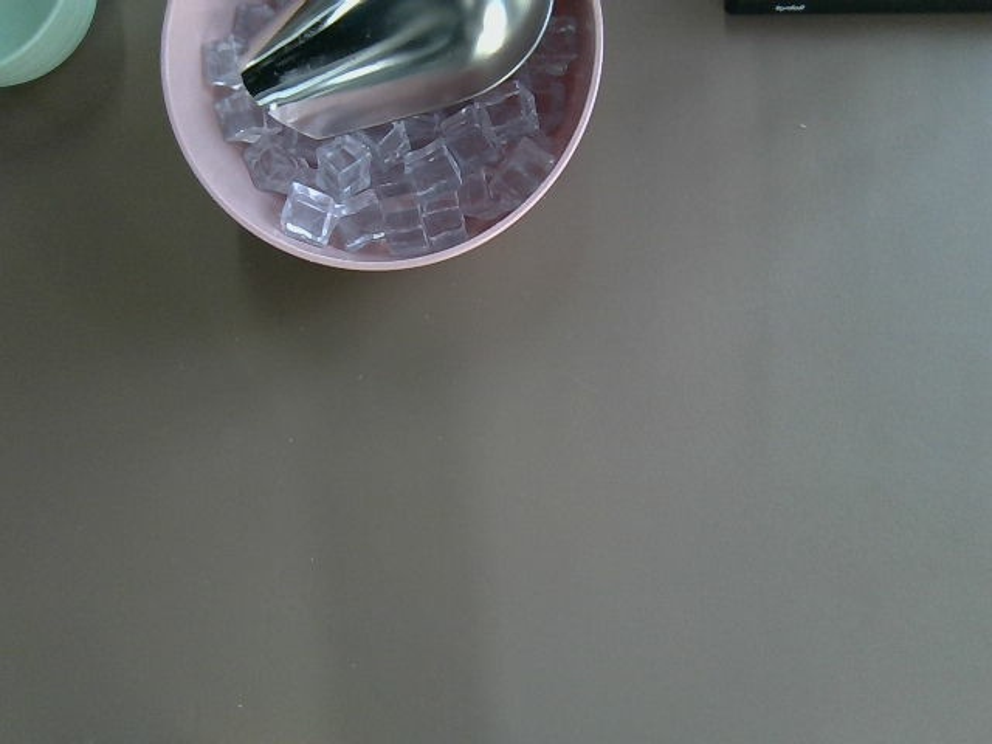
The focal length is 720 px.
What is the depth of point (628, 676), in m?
0.409
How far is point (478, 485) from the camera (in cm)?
41.6
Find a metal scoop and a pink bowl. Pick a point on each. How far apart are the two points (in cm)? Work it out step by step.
Metal scoop: pixel (335, 65), depth ≈ 33.7 cm
Pink bowl: pixel (180, 39), depth ≈ 33.9 cm
Gap across the image ≈ 7.5 cm
Depth gap = 33.9 - 33.7 = 0.2 cm
Straight-line distance = √(gap across the image² + depth gap²) = √(7.5² + 0.2²) = 7.5 cm
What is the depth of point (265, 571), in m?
0.423
